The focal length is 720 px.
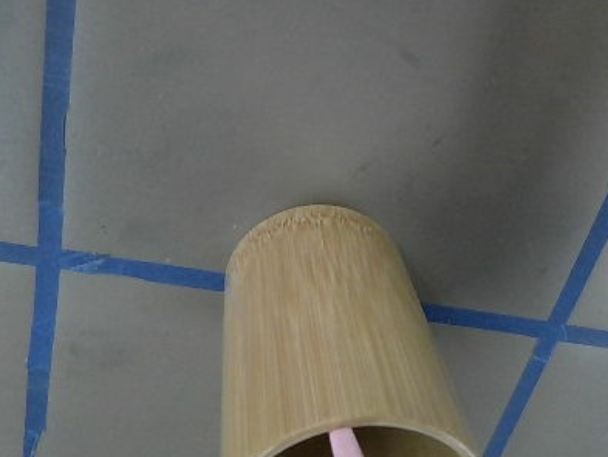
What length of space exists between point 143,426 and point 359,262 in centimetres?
16.2

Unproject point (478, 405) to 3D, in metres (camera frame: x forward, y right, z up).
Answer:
(0.370, 0.091, -0.092)

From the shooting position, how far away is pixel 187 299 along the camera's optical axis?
32.4cm

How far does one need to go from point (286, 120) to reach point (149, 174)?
2.39 inches

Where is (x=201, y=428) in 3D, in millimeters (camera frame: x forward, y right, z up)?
(364, -52, -102)

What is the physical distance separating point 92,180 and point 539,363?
233 mm

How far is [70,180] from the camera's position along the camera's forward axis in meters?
0.29

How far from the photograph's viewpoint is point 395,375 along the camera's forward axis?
21.4cm

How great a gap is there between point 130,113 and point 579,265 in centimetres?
21.2

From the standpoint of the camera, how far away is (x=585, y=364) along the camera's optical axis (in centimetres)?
36.2

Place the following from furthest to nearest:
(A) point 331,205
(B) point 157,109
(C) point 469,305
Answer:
(C) point 469,305 → (A) point 331,205 → (B) point 157,109

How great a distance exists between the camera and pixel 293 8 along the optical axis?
265 mm

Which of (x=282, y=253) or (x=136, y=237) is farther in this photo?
(x=136, y=237)

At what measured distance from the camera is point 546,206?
12.41 inches

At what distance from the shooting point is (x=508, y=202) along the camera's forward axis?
312 mm

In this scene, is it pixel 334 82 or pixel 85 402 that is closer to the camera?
pixel 334 82

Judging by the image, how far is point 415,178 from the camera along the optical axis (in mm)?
303

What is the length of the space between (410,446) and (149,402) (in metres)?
0.14

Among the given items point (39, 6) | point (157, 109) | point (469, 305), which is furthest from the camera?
point (469, 305)

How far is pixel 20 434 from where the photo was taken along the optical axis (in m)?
0.36

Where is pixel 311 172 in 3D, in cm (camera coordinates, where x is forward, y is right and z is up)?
(29.8, 0.3, 2.3)

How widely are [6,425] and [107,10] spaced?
21.2 cm

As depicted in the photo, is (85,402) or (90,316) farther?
(85,402)
